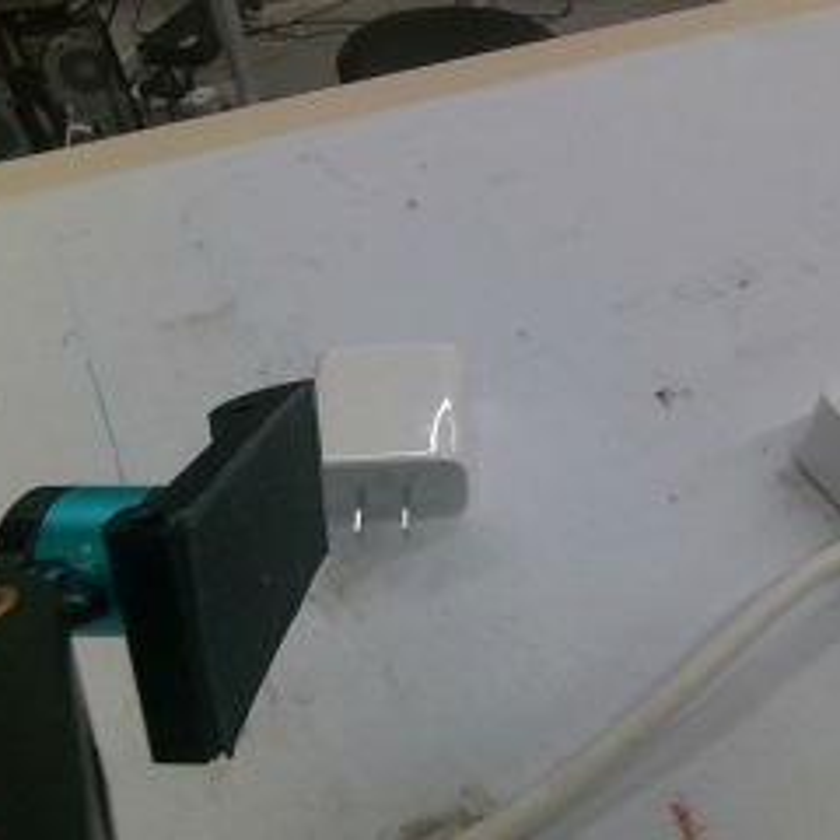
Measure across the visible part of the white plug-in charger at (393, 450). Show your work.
Actual size ≈ 5.2 cm
Opposite edges: (386, 348), (398, 519)
Apparent size = sqrt((398 - 386)^2 + (519 - 348)^2) = 171 px
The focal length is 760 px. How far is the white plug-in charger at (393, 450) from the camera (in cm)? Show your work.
Depth = focal length * actual size / apparent size = 760 * 5.2 / 171 = 23.1 cm
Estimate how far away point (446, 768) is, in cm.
17.8
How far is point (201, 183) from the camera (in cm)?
35.1
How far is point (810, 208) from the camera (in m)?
0.346
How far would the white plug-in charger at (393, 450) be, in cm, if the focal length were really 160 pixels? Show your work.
Depth = focal length * actual size / apparent size = 160 * 5.2 / 171 = 4.9 cm
